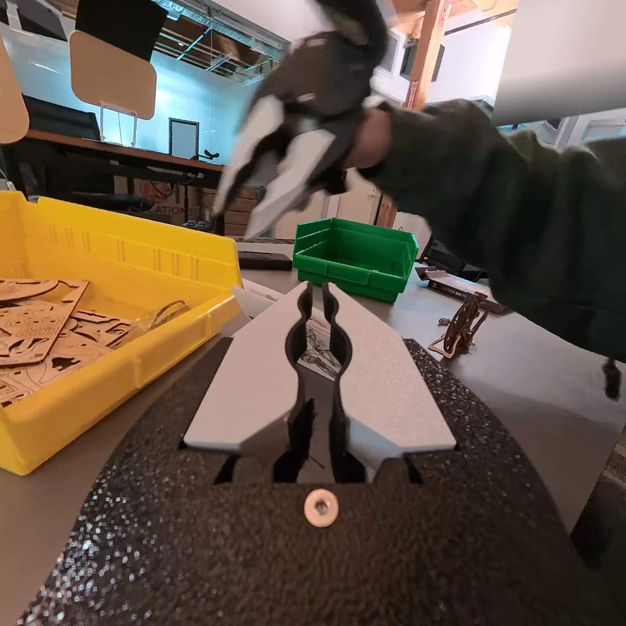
<question>What distance is the small half-built wooden model at [461, 326] from the camera at? Reply in plain English.</question>
<answer>The z-distance from the camera to the small half-built wooden model at [461, 326] is 33.9cm.</answer>
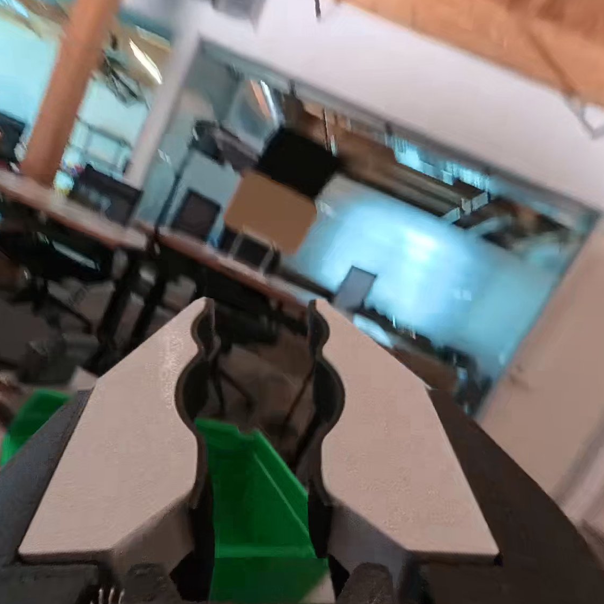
<question>What distance is the green bin at [249, 516] from the camera at? Reply in plain English.</question>
<answer>The z-distance from the camera to the green bin at [249, 516] is 50.6cm.</answer>
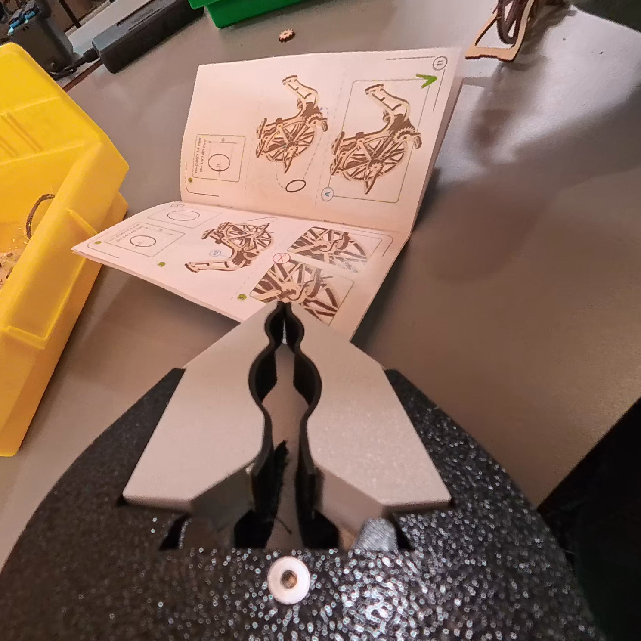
<question>What distance is the dark box at [140, 31] from the camera at? Reply in plain English.</question>
<answer>The z-distance from the camera to the dark box at [140, 31] is 37.9cm.</answer>
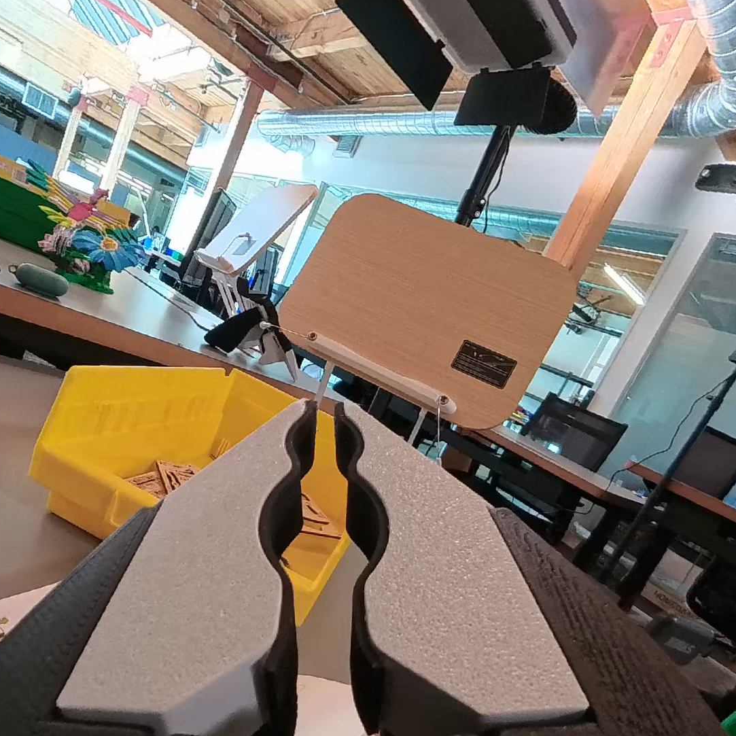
<question>What distance is the spot at [191, 386] from the camera at? Reply in plain English.</question>
<answer>The z-distance from the camera to the spot at [191, 386] is 50.5cm.</answer>
